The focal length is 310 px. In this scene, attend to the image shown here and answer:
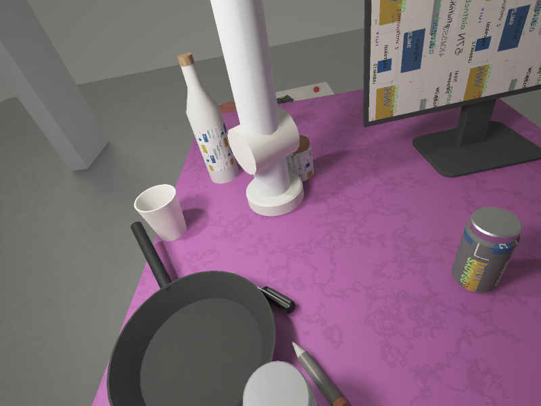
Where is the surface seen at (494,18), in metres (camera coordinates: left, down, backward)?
(-0.388, -0.319, -0.538)

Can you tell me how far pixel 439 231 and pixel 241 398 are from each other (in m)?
0.428

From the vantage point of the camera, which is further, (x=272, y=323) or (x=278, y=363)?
(x=272, y=323)

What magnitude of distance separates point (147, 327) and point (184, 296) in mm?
72

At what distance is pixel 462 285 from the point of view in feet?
1.526

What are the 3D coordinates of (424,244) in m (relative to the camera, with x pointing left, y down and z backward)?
(-0.269, 0.073, -0.543)

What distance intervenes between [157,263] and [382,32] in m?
0.560

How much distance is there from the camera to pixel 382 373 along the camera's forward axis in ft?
1.329

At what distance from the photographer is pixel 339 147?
2.701 feet

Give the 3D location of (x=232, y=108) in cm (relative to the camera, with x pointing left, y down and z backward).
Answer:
(22.7, -56.1, -185.0)

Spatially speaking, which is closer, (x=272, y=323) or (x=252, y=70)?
(x=272, y=323)

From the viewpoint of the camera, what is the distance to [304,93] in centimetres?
183.2

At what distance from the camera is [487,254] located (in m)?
0.403

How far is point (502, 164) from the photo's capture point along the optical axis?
646mm

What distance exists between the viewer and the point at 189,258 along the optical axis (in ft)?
2.032

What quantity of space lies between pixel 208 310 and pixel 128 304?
118.0cm

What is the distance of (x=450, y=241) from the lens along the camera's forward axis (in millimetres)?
539

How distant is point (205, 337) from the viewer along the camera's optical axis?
0.483m

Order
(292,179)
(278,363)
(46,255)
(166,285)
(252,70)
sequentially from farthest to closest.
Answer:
(46,255) → (292,179) → (166,285) → (252,70) → (278,363)

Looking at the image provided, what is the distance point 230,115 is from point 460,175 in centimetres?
74.9

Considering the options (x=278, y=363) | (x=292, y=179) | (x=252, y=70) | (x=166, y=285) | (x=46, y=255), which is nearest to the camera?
(x=278, y=363)

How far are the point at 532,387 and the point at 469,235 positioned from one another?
18.5 centimetres

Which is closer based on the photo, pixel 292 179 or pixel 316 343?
pixel 316 343
